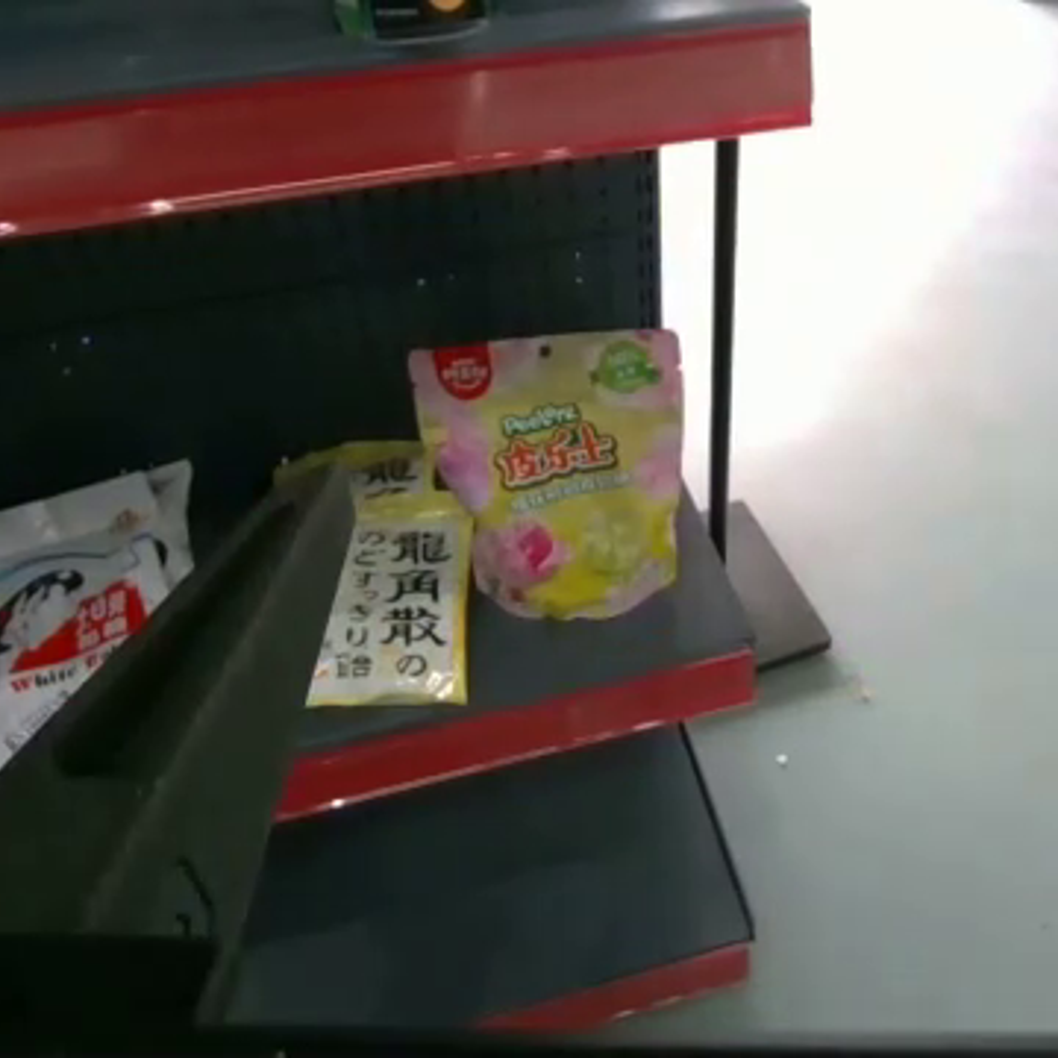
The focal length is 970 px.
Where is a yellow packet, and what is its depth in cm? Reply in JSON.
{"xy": [551, 412], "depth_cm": 62.1}
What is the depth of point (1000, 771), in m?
1.244
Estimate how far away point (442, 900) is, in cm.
97.9
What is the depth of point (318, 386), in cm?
78.6
